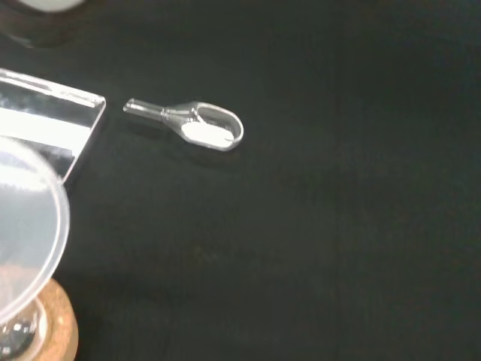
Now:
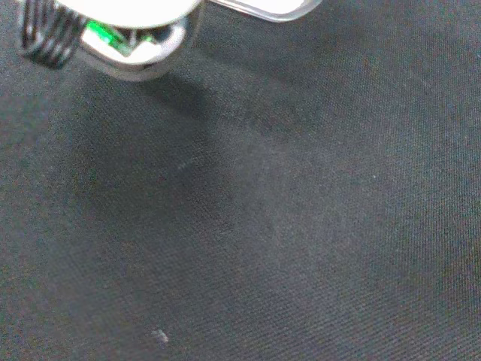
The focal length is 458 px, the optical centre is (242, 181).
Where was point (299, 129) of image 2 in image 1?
[235, 188]
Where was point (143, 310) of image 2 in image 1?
[193, 243]
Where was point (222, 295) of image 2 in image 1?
[214, 239]
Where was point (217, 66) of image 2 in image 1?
[206, 169]
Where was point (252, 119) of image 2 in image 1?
[219, 186]
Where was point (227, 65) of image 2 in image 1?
[210, 168]
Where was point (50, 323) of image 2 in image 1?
[170, 247]
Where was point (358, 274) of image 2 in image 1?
[253, 231]
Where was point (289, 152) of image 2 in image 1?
[232, 196]
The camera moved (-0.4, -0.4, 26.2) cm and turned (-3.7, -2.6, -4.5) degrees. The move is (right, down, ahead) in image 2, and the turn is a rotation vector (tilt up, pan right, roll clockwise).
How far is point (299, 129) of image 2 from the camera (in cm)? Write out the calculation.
Same point in image 1: (235, 188)
Lens distortion: small
With the camera's turn undone = (235, 188) rotated by (3.7, 2.6, 4.5) degrees = (256, 159)
Parallax in x = 256 - 299 = -43 px
Pixels from centre = 256 - 242 = 14 px
Depth = (focal length × move right - pixels from centre × move ahead) / parallax = (458 × (-0.4) - 14 × 26.2) / (-43) = (-183.2 - 366.8) / (-43) = -550 / (-43) = 12.8 cm
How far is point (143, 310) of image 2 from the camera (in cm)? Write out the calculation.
Same point in image 1: (193, 243)
Lens distortion: small
With the camera's turn undone = (193, 243) rotated by (3.7, 2.6, 4.5) degrees = (211, 210)
Parallax in y = 210 - 310 = -100 px
Pixels from centre = 210 - 181 = 29 px
Depth = (focal length × move down - pixels from centre × move ahead) / parallax = (458 × (-0.4) - 29 × 26.2) / (-100) = (-183.2 - 759.8) / (-100) = -943 / (-100) = 9.4 cm
